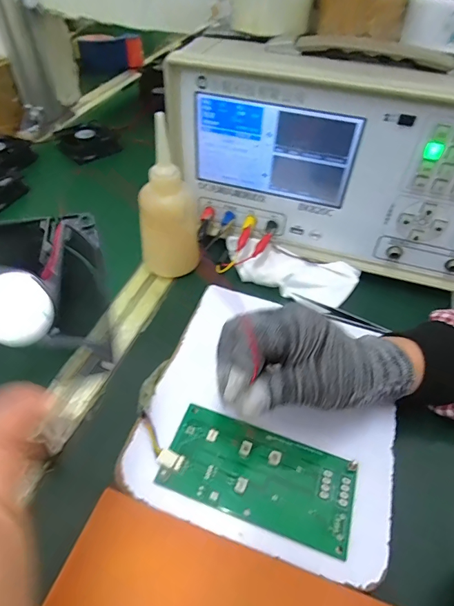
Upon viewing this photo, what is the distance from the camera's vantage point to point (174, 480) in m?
0.274

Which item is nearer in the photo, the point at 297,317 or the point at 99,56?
the point at 297,317

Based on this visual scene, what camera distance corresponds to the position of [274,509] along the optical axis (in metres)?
0.266

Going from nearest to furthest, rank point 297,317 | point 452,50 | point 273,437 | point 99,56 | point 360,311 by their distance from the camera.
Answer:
point 297,317 → point 273,437 → point 452,50 → point 360,311 → point 99,56

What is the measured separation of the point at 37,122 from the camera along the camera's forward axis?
646 millimetres

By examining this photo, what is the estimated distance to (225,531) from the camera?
0.256 m

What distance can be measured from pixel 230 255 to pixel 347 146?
17.0 cm

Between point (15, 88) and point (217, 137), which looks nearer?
point (217, 137)

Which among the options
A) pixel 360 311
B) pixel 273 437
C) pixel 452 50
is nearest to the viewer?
pixel 273 437

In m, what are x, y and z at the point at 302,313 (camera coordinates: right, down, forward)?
(0.050, 0.007, 0.256)

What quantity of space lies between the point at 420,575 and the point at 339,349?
0.595ft

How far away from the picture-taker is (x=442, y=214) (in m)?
0.368

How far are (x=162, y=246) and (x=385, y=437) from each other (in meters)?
0.274

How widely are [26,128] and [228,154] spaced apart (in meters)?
0.448

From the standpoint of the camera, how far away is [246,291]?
407mm

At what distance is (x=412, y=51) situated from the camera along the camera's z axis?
0.338 m

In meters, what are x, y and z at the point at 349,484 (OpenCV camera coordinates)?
(0.088, 0.130, 0.279)

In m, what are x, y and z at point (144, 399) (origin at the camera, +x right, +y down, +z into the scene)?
(-0.066, 0.078, 0.311)

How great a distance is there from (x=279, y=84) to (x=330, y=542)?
1.163ft

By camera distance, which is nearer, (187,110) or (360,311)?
(187,110)

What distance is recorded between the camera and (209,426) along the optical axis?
0.988 ft

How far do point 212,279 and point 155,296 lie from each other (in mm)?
65

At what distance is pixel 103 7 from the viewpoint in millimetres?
522
